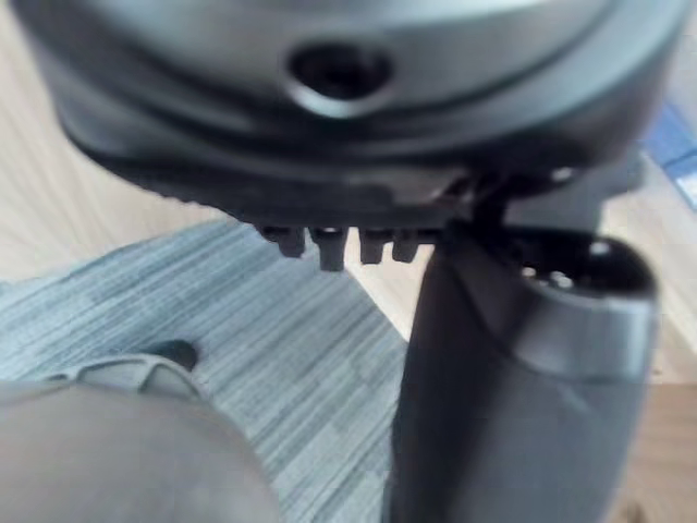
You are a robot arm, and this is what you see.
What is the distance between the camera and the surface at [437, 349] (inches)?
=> roughly 2.0in
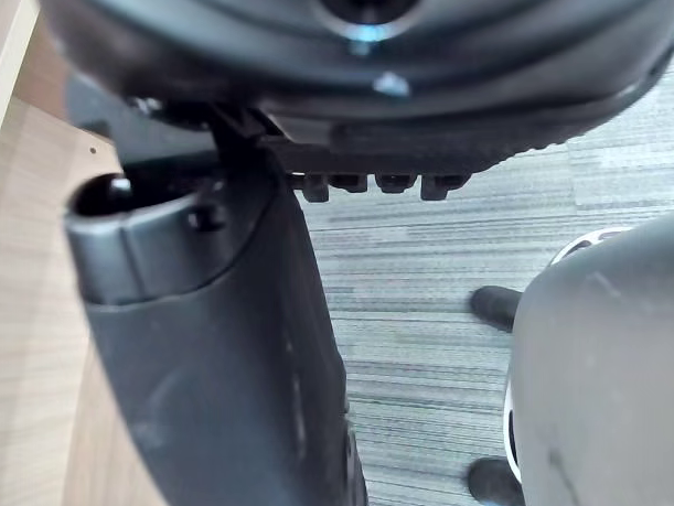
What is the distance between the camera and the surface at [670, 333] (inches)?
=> roughly 3.5in
